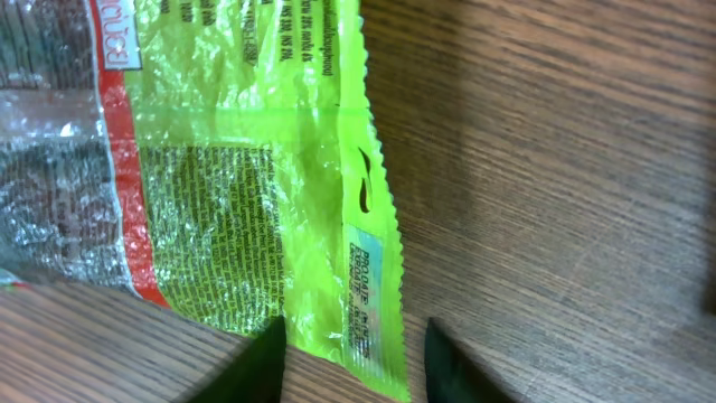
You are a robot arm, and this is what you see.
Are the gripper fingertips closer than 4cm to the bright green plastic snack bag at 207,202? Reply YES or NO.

NO

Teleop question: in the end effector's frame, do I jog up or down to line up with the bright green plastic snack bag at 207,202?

up

